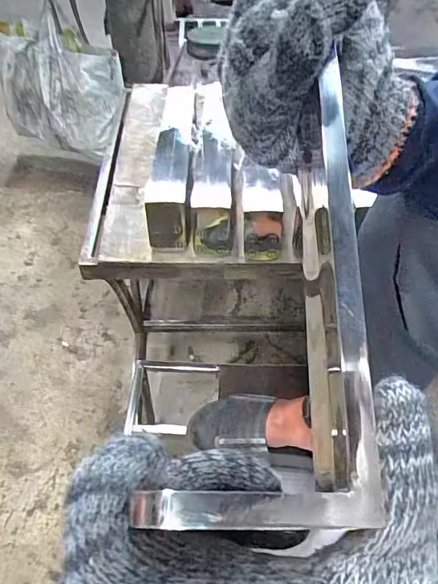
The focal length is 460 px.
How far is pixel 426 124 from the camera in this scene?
0.270 m

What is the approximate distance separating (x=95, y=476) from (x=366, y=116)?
0.755 feet

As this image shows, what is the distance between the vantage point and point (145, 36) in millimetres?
1408

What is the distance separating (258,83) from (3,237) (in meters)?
1.419

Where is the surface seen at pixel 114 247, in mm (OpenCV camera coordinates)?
(-141, -59, 625)

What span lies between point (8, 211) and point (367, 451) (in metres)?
1.617

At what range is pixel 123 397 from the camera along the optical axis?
1097mm

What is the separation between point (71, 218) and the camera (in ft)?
4.904

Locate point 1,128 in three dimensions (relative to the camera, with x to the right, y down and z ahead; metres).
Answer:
(-0.819, -0.612, 1.787)

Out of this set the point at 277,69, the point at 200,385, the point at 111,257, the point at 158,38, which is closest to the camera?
the point at 277,69

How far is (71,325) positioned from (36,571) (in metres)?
0.581

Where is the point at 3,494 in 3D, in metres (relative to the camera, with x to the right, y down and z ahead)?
(-0.443, 0.418, 0.937)

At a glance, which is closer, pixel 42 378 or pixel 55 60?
pixel 42 378

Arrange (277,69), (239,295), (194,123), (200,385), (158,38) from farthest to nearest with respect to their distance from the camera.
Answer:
(158,38) → (239,295) → (200,385) → (194,123) → (277,69)

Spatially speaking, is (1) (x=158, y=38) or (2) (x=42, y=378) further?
(1) (x=158, y=38)

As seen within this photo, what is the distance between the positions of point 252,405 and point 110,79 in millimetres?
1085

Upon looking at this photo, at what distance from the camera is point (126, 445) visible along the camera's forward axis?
15.4 cm

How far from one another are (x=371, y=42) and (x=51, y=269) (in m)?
1.260

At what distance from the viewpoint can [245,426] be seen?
676mm

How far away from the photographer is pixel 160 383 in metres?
1.063

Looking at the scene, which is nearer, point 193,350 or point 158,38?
point 193,350

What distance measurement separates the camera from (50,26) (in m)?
1.398

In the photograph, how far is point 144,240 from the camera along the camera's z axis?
2.095ft
